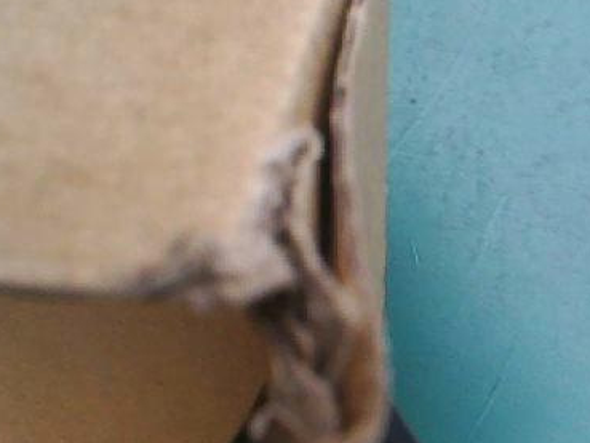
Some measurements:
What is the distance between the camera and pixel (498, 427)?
26.6 cm
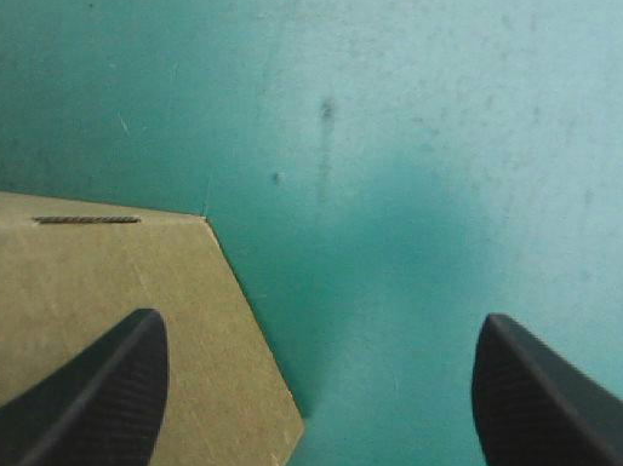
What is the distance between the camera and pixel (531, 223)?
25.0 cm
